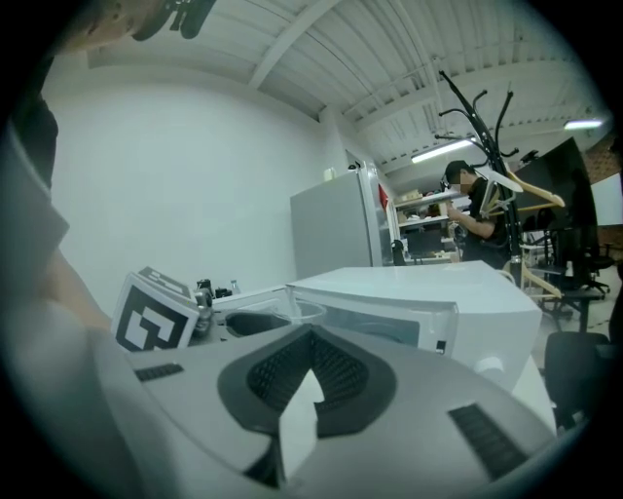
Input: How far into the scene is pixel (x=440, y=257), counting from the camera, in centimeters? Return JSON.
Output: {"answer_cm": 195.8}
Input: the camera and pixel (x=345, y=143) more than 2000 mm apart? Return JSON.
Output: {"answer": false}
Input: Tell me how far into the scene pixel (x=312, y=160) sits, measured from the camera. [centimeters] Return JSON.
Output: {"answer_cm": 135.6}
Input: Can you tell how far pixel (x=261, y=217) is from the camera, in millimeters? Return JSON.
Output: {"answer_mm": 939}
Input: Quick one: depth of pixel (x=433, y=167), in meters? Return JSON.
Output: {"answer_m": 2.486}
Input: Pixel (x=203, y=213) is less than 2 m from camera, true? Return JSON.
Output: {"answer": true}
